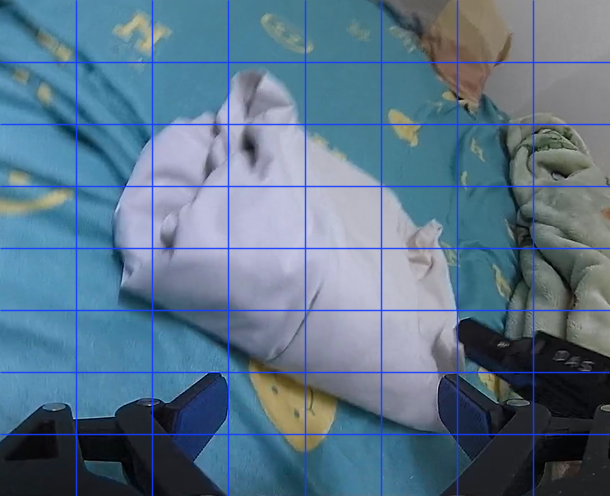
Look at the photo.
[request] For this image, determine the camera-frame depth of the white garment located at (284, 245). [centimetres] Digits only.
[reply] 19.7
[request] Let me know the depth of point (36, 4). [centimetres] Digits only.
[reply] 25.4
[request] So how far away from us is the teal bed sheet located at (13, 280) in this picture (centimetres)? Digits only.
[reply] 17.2
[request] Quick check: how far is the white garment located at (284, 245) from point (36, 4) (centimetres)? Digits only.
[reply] 29.4
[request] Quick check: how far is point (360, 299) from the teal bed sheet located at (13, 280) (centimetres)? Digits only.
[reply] 17.8
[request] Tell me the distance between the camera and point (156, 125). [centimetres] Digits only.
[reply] 27.0
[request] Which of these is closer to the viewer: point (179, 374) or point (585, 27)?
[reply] point (179, 374)
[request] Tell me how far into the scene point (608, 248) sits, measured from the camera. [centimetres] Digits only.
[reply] 51.8
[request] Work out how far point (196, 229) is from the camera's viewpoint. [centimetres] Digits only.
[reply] 18.7
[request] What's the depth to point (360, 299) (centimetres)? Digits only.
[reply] 22.2
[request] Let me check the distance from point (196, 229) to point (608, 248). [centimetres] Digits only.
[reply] 59.4
